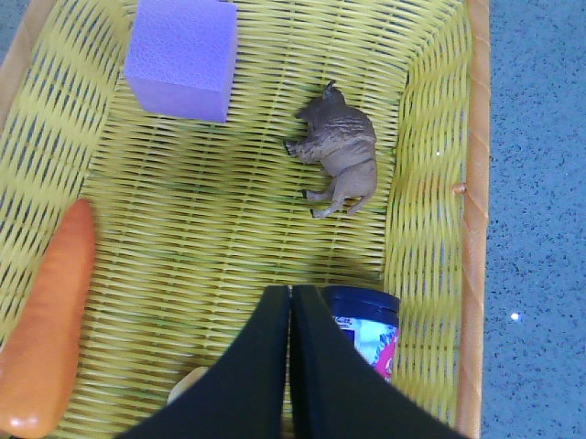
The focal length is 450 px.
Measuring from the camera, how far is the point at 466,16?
308mm

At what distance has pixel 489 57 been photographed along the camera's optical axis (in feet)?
0.96

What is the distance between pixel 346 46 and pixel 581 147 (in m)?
0.19

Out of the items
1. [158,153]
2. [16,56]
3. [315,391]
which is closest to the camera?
[315,391]

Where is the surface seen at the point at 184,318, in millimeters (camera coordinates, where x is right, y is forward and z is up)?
(-69, 294, -71)

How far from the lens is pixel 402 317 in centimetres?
28.4

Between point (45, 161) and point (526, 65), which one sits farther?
point (526, 65)

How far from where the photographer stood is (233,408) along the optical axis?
6.3 centimetres

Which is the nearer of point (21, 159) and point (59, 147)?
point (21, 159)

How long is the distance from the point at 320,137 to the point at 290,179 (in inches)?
1.55

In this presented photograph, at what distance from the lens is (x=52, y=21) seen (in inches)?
11.36

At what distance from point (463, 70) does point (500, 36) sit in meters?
0.10

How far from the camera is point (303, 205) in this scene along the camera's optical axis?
318 mm

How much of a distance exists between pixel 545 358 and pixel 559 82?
0.21 meters

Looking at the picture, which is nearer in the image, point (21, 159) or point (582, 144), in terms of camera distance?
point (21, 159)

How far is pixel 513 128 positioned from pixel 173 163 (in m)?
0.26

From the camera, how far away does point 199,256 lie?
30.6cm

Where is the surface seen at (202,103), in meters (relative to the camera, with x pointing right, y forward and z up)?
(-0.057, 0.298, 0.069)

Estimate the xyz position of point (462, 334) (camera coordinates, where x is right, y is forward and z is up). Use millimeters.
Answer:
(92, 243, -67)

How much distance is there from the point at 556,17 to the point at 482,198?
0.721ft

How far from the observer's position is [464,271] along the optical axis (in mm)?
252

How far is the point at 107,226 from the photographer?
0.31 metres

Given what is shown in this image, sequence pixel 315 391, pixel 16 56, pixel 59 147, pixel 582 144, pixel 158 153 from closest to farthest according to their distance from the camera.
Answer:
1. pixel 315 391
2. pixel 16 56
3. pixel 59 147
4. pixel 158 153
5. pixel 582 144
